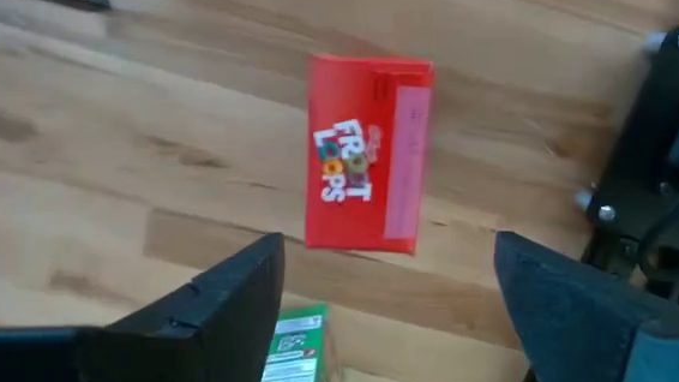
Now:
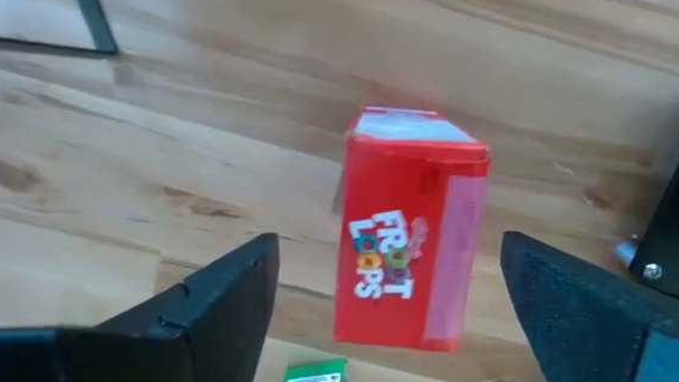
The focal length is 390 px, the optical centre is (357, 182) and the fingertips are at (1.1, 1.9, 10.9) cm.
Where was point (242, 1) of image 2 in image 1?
out of view
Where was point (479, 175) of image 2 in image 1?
[424, 86]
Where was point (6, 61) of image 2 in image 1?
[3, 14]
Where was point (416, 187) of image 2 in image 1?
[370, 96]
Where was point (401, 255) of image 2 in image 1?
[360, 160]
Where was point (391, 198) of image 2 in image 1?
[349, 108]
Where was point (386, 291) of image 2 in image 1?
[349, 194]
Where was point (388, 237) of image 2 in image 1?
[347, 143]
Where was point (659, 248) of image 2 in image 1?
[612, 191]
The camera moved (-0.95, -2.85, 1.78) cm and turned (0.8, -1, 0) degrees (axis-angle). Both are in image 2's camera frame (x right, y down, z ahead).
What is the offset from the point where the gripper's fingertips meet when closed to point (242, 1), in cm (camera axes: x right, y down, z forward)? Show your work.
Match in image 1: out of view, so can't triangulate
Depth ≈ 21.3 cm
Right of the camera = (x − centre x) × depth ÷ focal length = (242 − 357) × 21.3 ÷ 390 = -6.3 cm
Down from the camera = (y − centre y) × depth ÷ focal length = (1 − 182) × 21.3 ÷ 390 = -9.9 cm
From the fingertips = (right, down, depth) − fingertips = (-6.3, -9.9, 21.3) − (1.1, 1.9, 10.9) = (-7.4, -11.8, 10.4) cm
If I closed now, would that point be between the fingertips? no
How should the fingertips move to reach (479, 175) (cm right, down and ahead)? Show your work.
Match in image 1: (424, 86)
Lens distortion: small
Without the rotation = (424, 86) rotated by (-0.8, 1, 0) degrees = (431, 91)
Disparity in y = 91 − 175 = -84 px
Pixels from centre = 91 − 182 = -91 px
Depth = (focal length × move down − pixels from centre × move ahead) ÷ disparity = (390 × (-2.85) − (-91) × 1.78) ÷ (-84) = (-1111.5 − (-161.98)) ÷ (-84) = -949.52 ÷ (-84) = 11.3 cm
Right of the camera = (x − centre x) × depth ÷ focal length = (479 − 357) × 11.3 ÷ 390 = 3.5 cm
Down from the camera = (y − centre y) × depth ÷ focal length = (175 − 182) × 11.3 ÷ 390 = -0.2 cm
From the fingertips = (right, down, depth) − fingertips = (3.5, -0.2, 11.3) − (1.1, 1.9, 10.9) = (2.4, -2.1, 0.4) cm
If I closed now, would that point be between the fingertips? maybe
